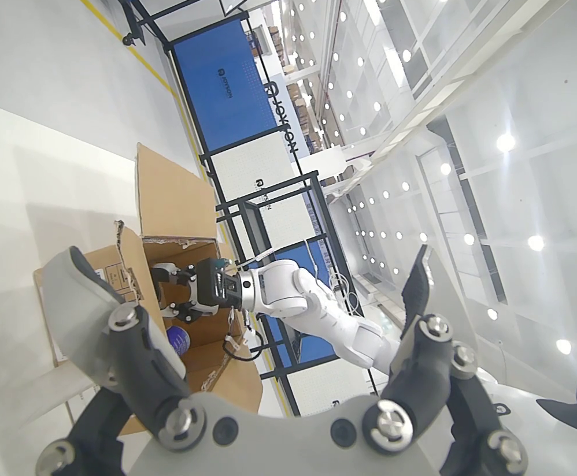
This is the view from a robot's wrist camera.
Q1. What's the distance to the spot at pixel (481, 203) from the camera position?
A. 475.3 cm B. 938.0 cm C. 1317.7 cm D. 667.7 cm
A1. A

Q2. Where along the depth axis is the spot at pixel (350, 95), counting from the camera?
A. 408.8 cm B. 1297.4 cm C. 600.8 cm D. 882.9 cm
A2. C

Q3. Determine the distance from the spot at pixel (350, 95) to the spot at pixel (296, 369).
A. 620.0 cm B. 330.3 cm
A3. A

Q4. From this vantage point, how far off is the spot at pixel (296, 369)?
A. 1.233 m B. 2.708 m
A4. A

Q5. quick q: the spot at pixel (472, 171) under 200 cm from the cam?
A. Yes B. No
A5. B

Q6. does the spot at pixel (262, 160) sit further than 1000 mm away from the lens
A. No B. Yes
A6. B

